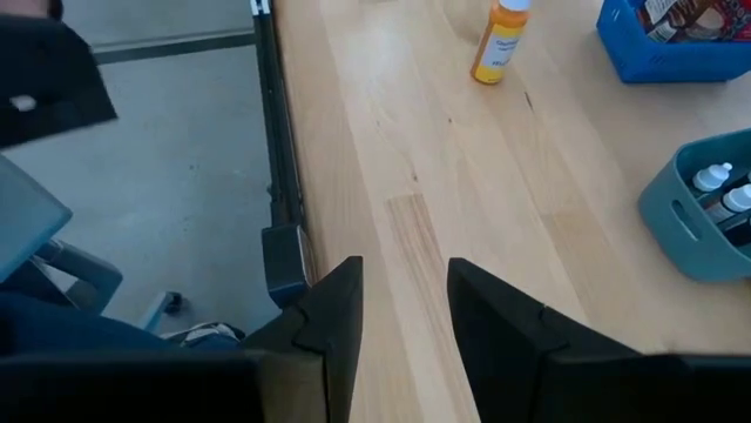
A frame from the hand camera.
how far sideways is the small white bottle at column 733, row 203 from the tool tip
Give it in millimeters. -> It comes to 276 millimeters to the right.
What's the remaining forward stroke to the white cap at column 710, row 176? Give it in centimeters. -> 19.6 centimeters along the approach axis.
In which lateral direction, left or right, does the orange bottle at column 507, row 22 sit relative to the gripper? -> Going by the photo, right.
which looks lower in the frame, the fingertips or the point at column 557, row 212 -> In the frame, the fingertips appear lower than the point at column 557, row 212.
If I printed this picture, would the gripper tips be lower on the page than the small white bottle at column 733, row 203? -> Yes.
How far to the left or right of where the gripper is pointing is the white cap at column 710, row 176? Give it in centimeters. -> I'd say 25.8 centimeters to the right.
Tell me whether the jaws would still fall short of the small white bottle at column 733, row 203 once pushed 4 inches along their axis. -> yes
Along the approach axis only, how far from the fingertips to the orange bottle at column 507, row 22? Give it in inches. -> About 10.7 inches.
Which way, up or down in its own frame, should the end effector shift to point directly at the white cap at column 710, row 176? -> Move the gripper down.
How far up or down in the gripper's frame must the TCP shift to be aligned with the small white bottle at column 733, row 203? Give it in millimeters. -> You'd move 46 millimeters down.
